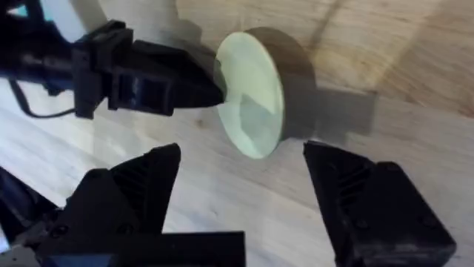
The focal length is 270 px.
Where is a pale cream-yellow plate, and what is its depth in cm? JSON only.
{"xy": [246, 73], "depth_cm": 24.0}
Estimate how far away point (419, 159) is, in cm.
22.0
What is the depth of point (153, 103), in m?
0.236
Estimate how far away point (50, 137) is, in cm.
54.6
